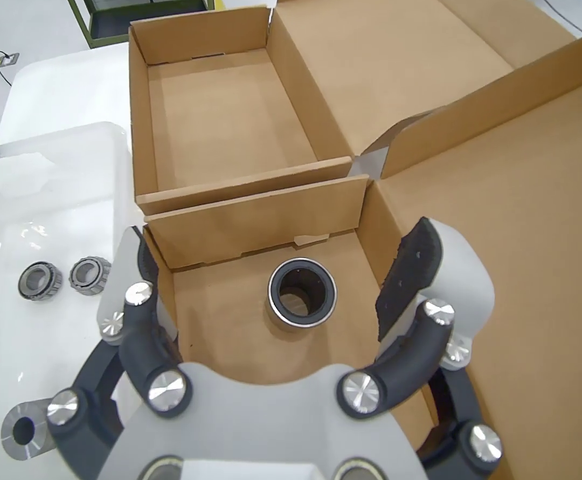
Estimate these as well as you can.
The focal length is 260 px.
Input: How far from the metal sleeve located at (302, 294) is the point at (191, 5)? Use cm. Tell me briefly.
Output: The distance from the point at (191, 5) to the metal sleeve located at (302, 294) is 179.0 cm.
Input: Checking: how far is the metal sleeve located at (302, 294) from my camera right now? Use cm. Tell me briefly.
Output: The camera is separated from the metal sleeve located at (302, 294) by 24.7 cm.
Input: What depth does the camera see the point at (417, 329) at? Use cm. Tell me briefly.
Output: The depth of the point at (417, 329) is 7.8 cm.
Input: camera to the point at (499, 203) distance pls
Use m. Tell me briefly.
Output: The z-distance from the camera to the point at (499, 203) is 0.190 m.
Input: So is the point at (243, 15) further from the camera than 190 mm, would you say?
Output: yes
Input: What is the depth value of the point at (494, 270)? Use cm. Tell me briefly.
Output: Seen from the camera, the point at (494, 270) lies at a depth of 18.5 cm.
